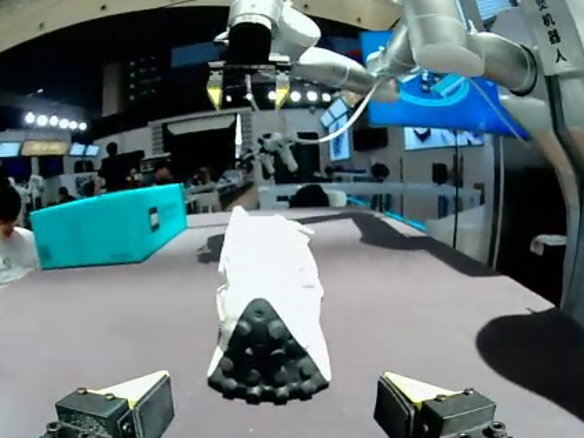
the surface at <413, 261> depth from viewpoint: 0.476m
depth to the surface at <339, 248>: 0.562m
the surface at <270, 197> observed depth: 2.194m
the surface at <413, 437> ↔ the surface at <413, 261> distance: 0.447m
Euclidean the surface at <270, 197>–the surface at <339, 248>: 1.665m
